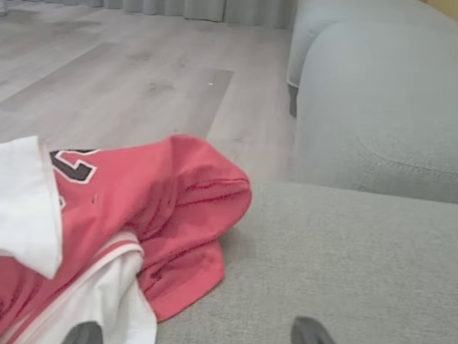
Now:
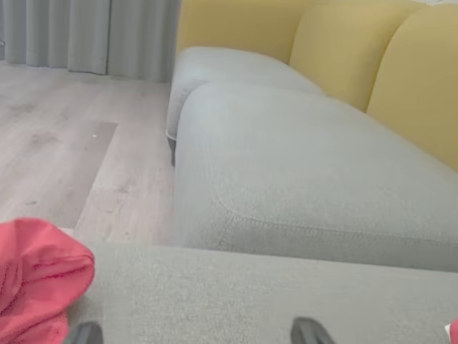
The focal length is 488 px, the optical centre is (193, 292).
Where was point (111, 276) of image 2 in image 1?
[259, 209]
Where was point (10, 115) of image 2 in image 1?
[128, 63]
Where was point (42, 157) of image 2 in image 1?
[159, 104]
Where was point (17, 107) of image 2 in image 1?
[135, 55]
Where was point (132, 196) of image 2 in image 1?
[249, 146]
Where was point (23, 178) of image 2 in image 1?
[140, 126]
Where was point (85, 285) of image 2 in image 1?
[241, 212]
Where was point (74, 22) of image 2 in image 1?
out of view
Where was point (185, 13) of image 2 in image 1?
out of view
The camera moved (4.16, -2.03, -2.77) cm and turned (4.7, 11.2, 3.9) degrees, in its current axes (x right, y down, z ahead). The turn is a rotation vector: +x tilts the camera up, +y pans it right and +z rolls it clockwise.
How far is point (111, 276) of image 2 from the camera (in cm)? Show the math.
In image 1: (259, 209)
Lens distortion: small
Corrected for the turn = (259, 209) rotated by (-4.7, -11.2, -3.9) degrees = (159, 249)
Parallax in x = 159 − 111 = 48 px
Pixels from centre = 159 − 193 = -34 px
Depth = (focal length × move right − pixels from centre × move ahead) ÷ parallax = (488 × 4.16 − (-34) × (-2.77)) ÷ 48 = (2030.08 − 94.18) ÷ 48 = 1935.9 ÷ 48 = 40.3 cm
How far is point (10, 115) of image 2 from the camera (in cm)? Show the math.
In image 1: (128, 63)
Lens distortion: small
Corrected for the turn = (128, 63) rotated by (-4.7, -11.2, -3.9) degrees = (16, 109)
Parallax in x = 16 − 10 = 6 px, too small to triangulate
Estimated depth ≈ 222.1 cm
